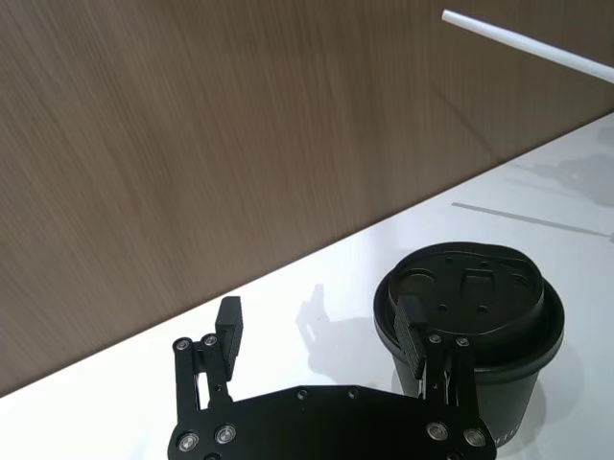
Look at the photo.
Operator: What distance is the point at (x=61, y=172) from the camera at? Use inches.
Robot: Looks like 11.9 inches.
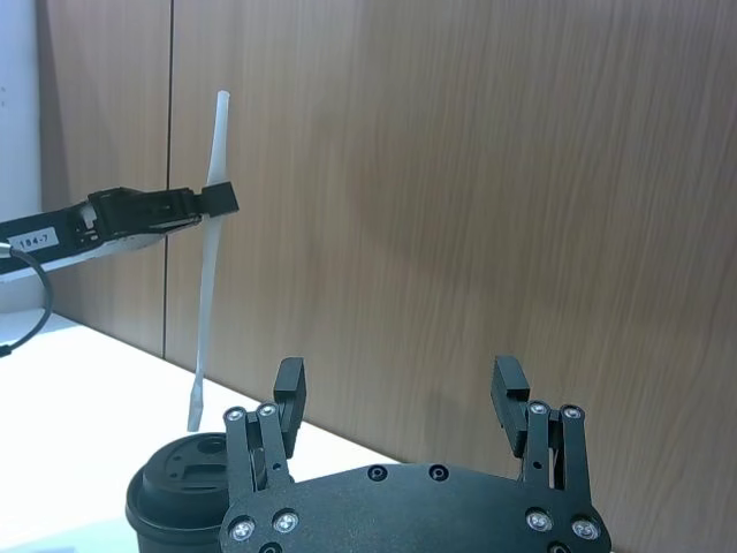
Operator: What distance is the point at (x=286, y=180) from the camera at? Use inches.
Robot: Looks like 20.3 inches.
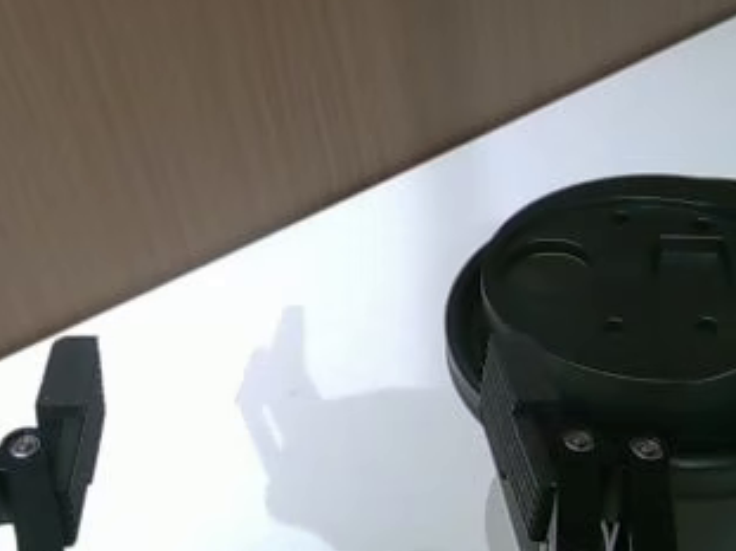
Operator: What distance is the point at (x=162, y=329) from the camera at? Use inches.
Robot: Looks like 15.5 inches.
